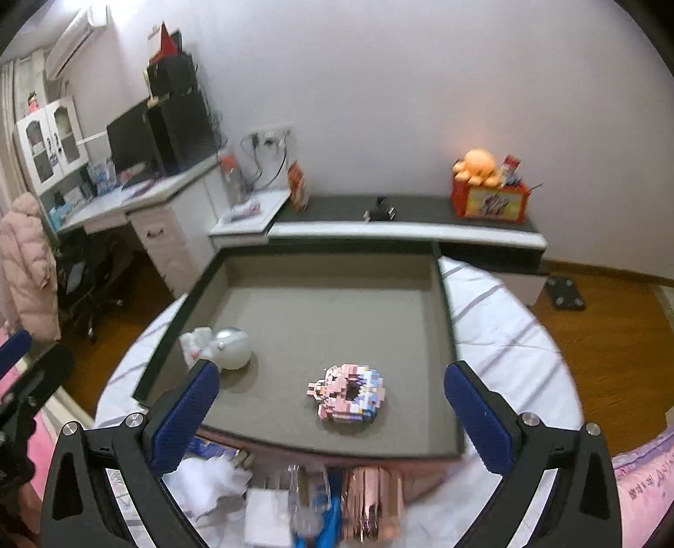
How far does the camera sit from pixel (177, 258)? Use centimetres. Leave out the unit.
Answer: 106.7
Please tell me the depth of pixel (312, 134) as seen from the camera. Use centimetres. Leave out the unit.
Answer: 113.7
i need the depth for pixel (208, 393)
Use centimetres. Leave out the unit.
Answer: 9.1
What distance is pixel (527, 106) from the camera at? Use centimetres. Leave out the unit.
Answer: 80.4
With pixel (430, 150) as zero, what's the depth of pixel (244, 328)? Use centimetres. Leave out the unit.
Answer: -78.0
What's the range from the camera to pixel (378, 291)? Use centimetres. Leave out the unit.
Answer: 32.2
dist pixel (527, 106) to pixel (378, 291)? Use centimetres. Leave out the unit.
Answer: 122.6
